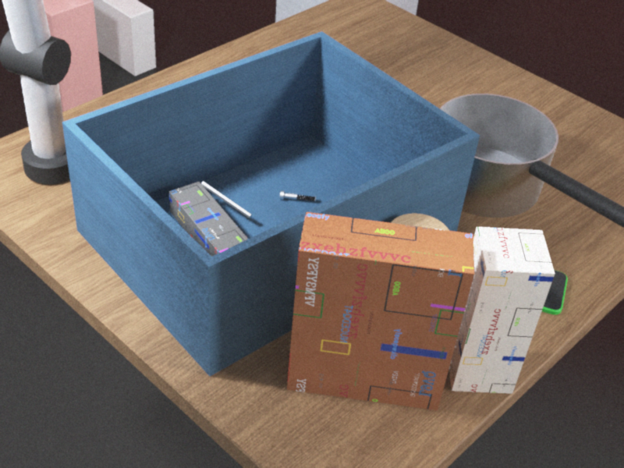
Question: Estimate the distance between the camera and the pot located at 516,143. I need it in meters. Number only.
Answer: 1.33

Question: I need to know which is nearer the camera, the box located at 501,309 or the bolt located at 296,196.
Answer: box

Question: Farther one, pixel 65,24 or pixel 484,134?
Answer: pixel 65,24

